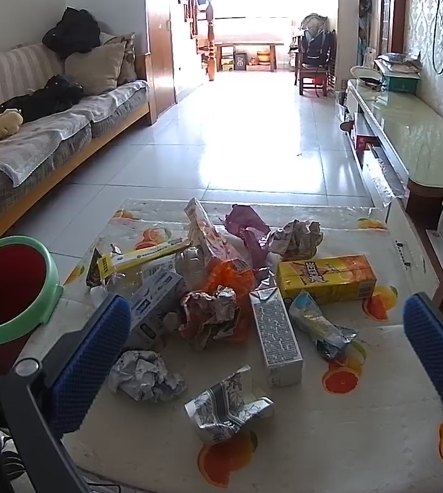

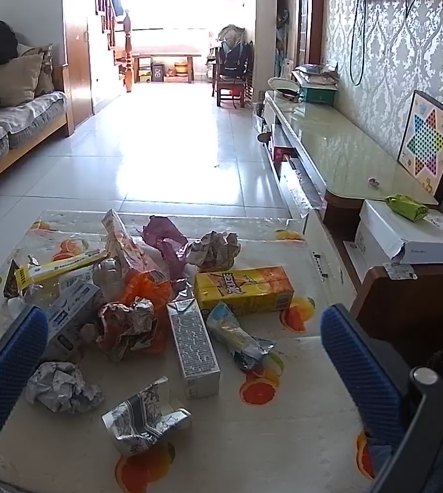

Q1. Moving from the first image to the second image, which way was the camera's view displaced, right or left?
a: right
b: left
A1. a

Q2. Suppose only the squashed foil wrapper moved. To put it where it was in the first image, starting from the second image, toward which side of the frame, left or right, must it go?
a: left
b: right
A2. b

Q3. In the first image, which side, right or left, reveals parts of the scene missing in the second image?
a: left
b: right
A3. a

